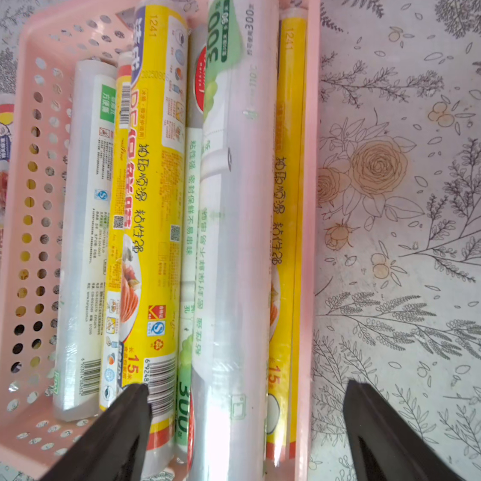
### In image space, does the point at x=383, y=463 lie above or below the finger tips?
Below.

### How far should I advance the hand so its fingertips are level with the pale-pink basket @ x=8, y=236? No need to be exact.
0.17 metres.

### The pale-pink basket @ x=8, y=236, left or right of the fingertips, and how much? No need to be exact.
0.21 metres left.

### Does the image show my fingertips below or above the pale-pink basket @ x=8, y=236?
Below.

